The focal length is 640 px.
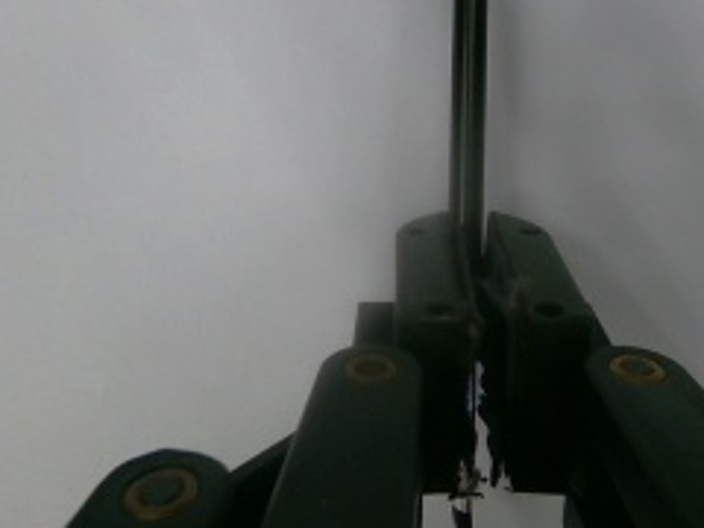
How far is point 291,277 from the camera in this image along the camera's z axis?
5.15 inches

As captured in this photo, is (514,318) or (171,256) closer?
(514,318)

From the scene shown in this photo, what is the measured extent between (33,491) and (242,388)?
4.9cm

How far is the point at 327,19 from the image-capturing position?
0.413ft

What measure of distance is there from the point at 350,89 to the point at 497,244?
4.9cm

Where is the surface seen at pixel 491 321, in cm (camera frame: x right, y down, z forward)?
(1.9, 0.8, 8.7)

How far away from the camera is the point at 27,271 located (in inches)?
5.31

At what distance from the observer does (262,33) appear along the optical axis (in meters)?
0.13

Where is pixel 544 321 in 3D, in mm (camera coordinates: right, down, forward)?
(23, 7, 76)

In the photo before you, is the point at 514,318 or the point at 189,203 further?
the point at 189,203

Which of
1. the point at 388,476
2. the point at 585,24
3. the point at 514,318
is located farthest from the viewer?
the point at 585,24

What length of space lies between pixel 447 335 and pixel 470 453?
0.02m

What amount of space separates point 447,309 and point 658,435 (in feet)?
0.10

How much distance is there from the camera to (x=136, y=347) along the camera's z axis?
0.441 feet

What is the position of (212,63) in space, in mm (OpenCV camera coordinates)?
(-28, -40, 128)

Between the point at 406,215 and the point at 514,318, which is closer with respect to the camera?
the point at 514,318

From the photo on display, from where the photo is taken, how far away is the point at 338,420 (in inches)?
2.64

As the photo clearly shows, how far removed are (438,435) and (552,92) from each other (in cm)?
7.6

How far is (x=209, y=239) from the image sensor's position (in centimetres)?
13.1

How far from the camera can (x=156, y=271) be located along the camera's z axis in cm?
13.3

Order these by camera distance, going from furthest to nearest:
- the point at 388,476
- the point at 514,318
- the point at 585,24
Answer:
the point at 585,24
the point at 514,318
the point at 388,476

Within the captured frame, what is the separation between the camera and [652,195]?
124 mm
